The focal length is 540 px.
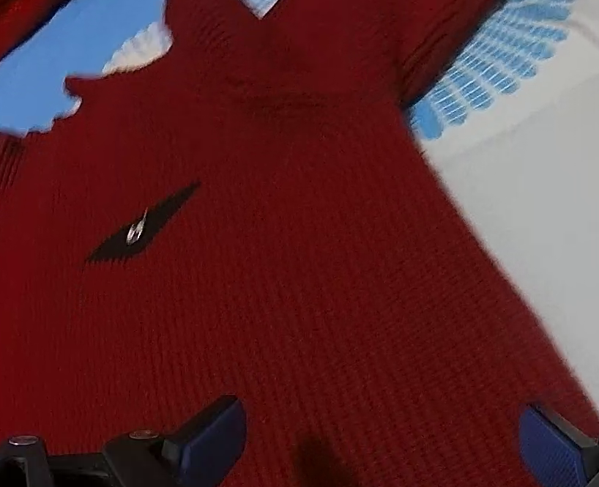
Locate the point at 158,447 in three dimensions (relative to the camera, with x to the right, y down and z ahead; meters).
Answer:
(-0.028, 0.039, 0.099)

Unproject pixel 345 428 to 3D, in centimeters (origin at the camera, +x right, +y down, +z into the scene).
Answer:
(1.6, 6.7, 19.1)

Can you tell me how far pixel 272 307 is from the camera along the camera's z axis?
0.23m

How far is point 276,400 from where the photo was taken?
208mm

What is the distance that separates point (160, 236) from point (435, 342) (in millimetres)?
158

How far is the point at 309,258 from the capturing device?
0.24 metres

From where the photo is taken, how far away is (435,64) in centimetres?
28.5

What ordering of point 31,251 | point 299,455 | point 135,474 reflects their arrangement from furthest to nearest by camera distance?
1. point 31,251
2. point 299,455
3. point 135,474

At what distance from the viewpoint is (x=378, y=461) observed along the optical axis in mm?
180

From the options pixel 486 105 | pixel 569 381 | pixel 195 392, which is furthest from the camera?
pixel 486 105

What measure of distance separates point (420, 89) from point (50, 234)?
257mm

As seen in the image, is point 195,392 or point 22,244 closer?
point 195,392

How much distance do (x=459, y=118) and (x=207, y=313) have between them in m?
0.16

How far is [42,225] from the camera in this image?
0.36 m

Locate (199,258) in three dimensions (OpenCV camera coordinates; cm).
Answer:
(-4.8, 0.7, 26.3)

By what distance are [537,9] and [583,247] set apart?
16.7 centimetres

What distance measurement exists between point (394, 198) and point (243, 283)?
7.6 cm

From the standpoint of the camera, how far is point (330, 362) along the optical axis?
0.21 metres

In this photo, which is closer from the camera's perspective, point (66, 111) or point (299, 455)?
point (299, 455)

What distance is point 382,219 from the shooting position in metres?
0.23

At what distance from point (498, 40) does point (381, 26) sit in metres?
0.07

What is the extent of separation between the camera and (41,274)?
0.33 meters
